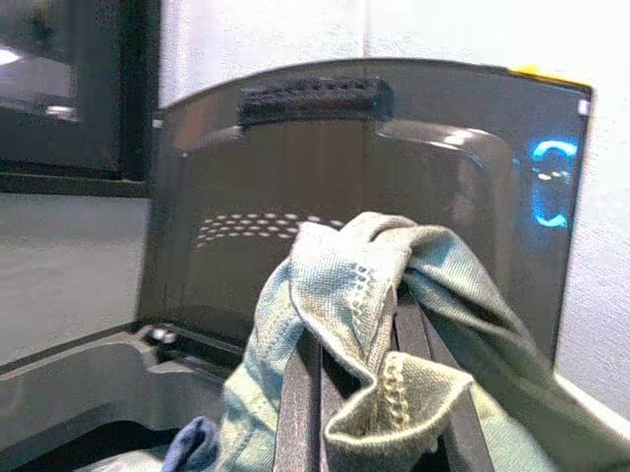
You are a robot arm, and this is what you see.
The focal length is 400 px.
Could you estimate how far the point at <124, 179> is from the camera?
=> 24.7 inches
What's the distance to the point at <127, 325> from the camera position?
=> 18.0 inches
Identify the one closer to the camera: the cloth at <344, 285> or the point at <467, 182>.
=> the cloth at <344, 285>
